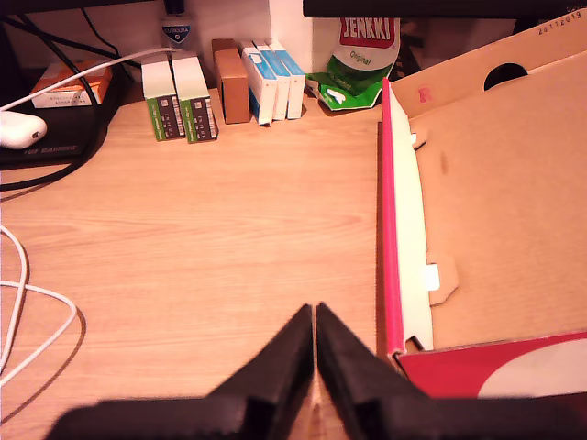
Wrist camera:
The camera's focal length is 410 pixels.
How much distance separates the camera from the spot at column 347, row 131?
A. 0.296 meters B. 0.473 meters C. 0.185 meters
B.
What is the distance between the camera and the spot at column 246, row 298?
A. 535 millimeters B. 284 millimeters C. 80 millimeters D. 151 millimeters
B.
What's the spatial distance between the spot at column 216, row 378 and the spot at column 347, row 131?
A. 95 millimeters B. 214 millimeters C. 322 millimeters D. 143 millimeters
C.
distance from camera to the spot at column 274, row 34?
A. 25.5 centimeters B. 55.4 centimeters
B.
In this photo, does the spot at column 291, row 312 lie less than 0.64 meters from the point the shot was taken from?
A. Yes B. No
A.
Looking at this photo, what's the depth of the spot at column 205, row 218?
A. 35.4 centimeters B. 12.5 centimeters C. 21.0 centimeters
A.
